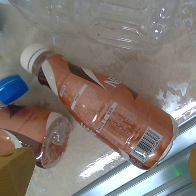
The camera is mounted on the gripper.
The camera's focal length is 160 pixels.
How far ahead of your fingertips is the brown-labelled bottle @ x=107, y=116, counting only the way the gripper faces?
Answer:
Approx. 0.041m.
